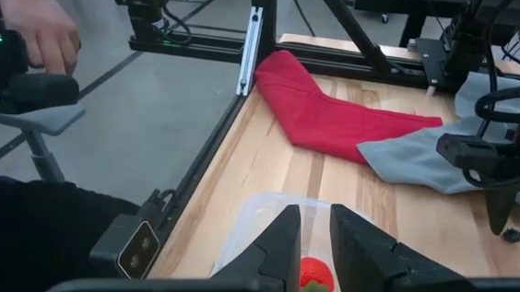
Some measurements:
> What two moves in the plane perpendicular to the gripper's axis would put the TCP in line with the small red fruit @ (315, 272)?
Right: 13 mm, down: 113 mm
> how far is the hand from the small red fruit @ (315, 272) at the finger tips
Approximately 154 mm
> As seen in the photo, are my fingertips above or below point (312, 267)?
Above
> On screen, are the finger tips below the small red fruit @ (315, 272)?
No
